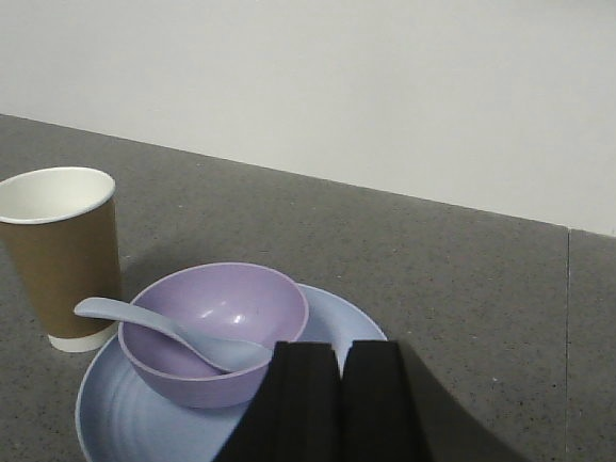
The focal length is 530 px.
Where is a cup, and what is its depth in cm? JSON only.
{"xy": [61, 256], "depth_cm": 37.9}
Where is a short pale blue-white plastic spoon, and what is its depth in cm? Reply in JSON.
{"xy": [160, 329], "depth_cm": 37.6}
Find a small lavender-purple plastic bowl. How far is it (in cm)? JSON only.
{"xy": [213, 331], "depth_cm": 43.5}
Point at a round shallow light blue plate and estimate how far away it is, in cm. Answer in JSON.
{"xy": [139, 437], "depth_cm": 34.9}
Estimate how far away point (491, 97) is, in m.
0.616
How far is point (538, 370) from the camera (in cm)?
43.7
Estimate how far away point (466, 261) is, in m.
0.574
